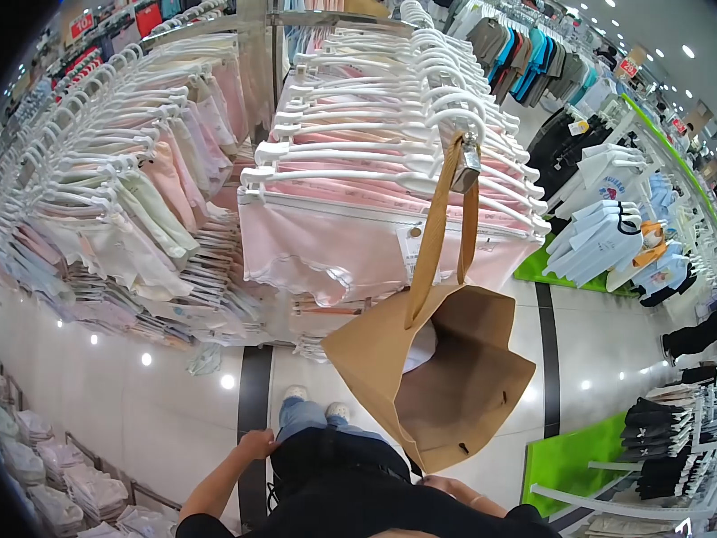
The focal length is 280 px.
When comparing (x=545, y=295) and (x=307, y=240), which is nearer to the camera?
(x=307, y=240)

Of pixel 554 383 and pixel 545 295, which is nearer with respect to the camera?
pixel 554 383

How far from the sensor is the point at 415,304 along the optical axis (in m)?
0.192

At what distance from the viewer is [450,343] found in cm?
40.6

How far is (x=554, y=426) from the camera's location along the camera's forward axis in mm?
1105

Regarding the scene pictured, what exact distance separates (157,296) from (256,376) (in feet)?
3.016

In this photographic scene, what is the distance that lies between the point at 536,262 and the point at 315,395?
145.2 centimetres

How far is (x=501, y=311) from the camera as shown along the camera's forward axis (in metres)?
0.244

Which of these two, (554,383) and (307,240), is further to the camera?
(554,383)

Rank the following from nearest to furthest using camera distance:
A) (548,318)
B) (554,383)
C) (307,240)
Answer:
(307,240), (554,383), (548,318)

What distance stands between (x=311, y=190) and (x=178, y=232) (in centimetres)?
19.1

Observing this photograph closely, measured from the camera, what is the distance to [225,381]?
8.277 feet

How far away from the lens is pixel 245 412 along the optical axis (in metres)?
1.059

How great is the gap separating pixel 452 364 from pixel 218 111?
496mm

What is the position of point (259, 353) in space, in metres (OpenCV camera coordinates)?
(-0.480, 0.397, 1.220)

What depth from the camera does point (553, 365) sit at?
1.287 meters

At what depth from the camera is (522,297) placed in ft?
4.880

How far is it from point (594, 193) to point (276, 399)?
1.781 meters

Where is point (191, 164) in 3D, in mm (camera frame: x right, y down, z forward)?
(-237, -147, 317)

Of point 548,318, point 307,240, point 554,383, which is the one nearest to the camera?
point 307,240

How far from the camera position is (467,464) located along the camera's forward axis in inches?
49.18

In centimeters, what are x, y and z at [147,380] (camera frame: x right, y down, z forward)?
(-236.4, 117.6, 217.8)

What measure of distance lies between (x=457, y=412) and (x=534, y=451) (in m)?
1.387
